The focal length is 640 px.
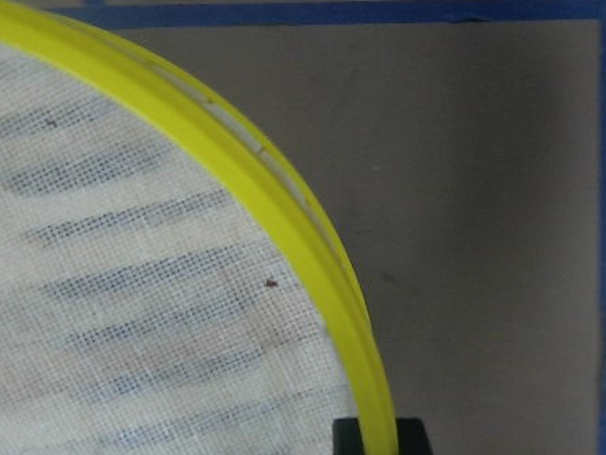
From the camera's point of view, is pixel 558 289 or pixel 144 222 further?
pixel 558 289

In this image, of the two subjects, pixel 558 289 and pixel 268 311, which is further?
pixel 558 289

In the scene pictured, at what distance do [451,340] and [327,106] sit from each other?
12.7cm

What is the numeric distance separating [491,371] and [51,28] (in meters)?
0.261

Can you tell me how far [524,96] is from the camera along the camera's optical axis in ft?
0.956

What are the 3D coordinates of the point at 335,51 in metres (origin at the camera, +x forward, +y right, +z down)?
(0.290, 0.015, -0.081)

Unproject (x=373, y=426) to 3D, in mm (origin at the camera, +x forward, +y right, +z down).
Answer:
(128, 14, 40)

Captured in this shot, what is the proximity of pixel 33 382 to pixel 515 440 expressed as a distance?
0.240 metres

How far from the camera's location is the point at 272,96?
0.293 meters

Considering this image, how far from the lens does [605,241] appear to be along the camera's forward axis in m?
0.299

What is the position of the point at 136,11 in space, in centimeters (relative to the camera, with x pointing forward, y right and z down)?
(28.8, -7.4, -9.7)

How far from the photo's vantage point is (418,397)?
0.311 m

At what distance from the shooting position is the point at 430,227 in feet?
0.984

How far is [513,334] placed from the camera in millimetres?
306

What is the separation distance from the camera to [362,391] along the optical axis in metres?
0.127

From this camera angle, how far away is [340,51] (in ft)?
0.951

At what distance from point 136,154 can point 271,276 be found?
0.136 ft

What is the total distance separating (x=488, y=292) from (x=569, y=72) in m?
0.110

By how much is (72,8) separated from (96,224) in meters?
0.177

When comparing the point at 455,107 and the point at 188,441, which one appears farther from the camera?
the point at 455,107

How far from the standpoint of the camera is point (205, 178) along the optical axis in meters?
0.146
